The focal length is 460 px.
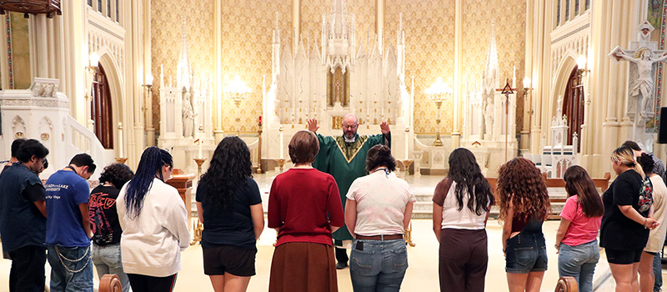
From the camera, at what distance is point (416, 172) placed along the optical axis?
13.2 m

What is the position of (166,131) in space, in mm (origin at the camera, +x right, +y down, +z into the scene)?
(-4290, -374, 11875)

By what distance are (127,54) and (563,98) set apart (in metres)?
11.0

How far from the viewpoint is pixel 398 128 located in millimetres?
12750

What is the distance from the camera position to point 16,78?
6883 millimetres

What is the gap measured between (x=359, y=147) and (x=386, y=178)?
1772 mm

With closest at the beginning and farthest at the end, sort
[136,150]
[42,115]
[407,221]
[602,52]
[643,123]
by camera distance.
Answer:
[407,221] < [42,115] < [643,123] < [602,52] < [136,150]

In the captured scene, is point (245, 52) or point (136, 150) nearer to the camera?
point (136, 150)

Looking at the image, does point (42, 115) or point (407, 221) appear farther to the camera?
point (42, 115)

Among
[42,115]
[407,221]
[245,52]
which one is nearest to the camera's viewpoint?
[407,221]

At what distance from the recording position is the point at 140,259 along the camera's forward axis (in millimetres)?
2447

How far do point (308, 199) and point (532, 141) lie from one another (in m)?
11.0

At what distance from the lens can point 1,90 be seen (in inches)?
262

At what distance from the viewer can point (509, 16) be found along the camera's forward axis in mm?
12797

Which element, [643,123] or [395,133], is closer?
[643,123]

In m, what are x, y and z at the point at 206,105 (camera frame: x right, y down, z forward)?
(-3.53, -1.12, 12.85)

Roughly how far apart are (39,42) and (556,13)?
442 inches

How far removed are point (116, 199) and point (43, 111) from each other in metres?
4.34

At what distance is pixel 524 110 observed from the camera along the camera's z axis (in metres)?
12.6

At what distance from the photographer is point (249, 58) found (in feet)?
45.9

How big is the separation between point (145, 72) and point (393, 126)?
22.3 ft

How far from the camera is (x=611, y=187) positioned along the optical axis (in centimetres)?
352

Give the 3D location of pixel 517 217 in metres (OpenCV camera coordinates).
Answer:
(1.16, 0.45, 2.92)
